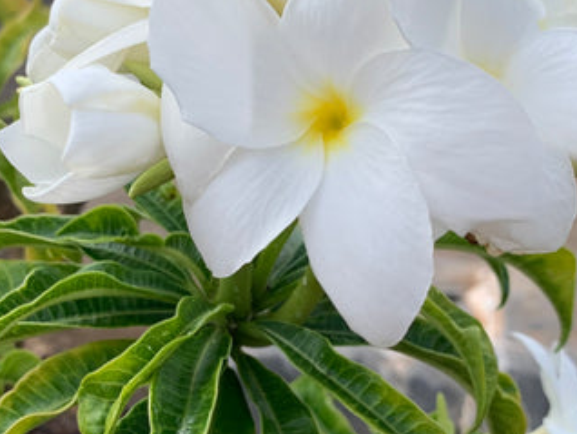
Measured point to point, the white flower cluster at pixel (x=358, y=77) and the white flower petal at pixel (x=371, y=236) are 0.046 metres apart.
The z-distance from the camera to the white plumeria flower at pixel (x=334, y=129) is 0.520 metres.
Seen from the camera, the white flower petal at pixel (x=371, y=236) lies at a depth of 0.499 metres.
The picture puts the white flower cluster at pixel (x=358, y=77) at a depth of 0.507 metres.
